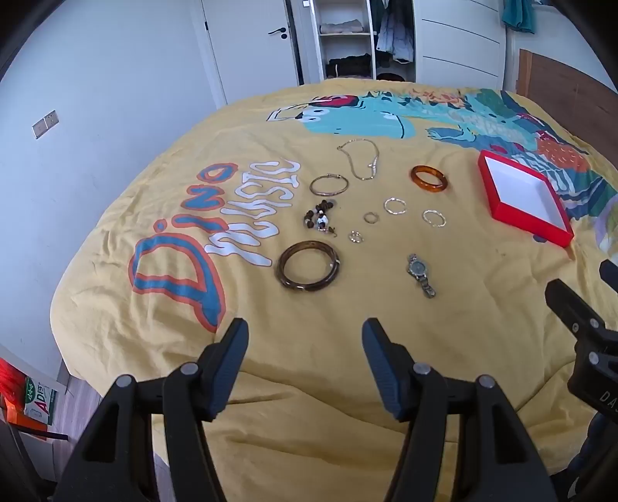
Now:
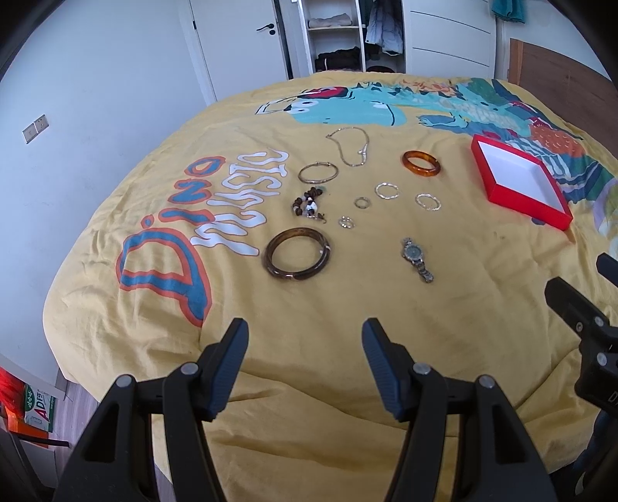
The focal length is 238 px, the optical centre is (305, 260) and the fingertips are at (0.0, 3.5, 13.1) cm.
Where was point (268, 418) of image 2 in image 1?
[281, 419]
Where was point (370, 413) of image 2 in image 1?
[374, 417]
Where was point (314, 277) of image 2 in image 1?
[325, 290]
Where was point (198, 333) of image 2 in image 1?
[212, 338]
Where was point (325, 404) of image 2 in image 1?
[333, 408]
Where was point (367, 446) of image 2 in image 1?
[372, 448]
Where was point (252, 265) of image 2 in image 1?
[265, 275]
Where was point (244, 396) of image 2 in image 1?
[257, 398]
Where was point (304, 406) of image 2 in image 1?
[315, 409]
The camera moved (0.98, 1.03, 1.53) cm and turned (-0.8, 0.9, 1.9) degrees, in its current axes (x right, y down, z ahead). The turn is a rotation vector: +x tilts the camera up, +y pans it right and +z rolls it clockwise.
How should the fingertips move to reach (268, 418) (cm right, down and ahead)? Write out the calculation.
In image 1: (281, 419)
Lens distortion: too large to triangulate
Depth by eye ~ 15.2 cm
Right of the camera ~ -2.9 cm
Down from the camera ~ 12.2 cm
From the fingertips = (right, down, depth) - fingertips = (-2.9, 12.2, 15.2) - (0.0, 3.5, 13.1) = (-2.9, 8.7, 2.1) cm
Would closing now pinch that exact spot? no
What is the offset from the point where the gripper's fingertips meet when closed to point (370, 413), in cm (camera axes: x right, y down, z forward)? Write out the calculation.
In image 1: (374, 417)
Lens distortion: too large to triangulate
Depth by eye ~ 16.6 cm
Right of the camera ~ 5.5 cm
Down from the camera ~ 13.0 cm
From the fingertips = (right, down, depth) - fingertips = (5.5, 13.0, 16.6) - (0.0, 3.5, 13.1) = (5.5, 9.5, 3.5) cm
Would closing now pinch that exact spot? no
